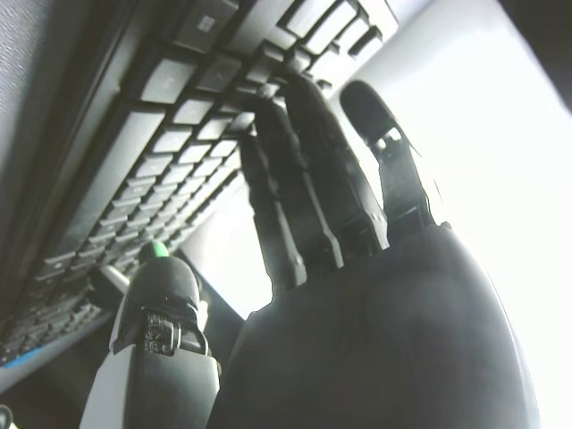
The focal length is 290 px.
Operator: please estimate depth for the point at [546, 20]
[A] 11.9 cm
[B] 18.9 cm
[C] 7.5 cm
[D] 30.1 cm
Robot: D
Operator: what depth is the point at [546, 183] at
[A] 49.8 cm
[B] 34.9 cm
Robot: B
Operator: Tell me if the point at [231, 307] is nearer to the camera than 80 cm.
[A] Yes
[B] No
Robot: A
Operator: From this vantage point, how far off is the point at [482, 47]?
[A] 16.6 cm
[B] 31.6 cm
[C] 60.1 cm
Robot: B
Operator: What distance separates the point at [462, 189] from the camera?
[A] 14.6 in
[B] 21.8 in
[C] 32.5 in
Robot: A
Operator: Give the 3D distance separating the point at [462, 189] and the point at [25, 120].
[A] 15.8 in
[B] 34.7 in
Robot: A
